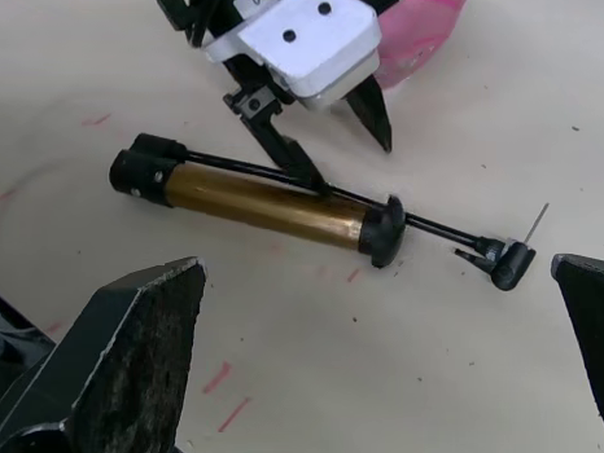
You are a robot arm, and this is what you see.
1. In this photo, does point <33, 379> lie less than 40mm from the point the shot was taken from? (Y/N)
N
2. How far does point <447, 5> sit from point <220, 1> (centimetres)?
15.2cm
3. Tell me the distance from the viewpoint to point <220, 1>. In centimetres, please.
24.1cm
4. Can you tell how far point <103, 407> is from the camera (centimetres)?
6.1cm
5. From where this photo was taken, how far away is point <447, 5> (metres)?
0.315m
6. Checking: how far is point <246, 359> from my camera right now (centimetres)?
26.8cm
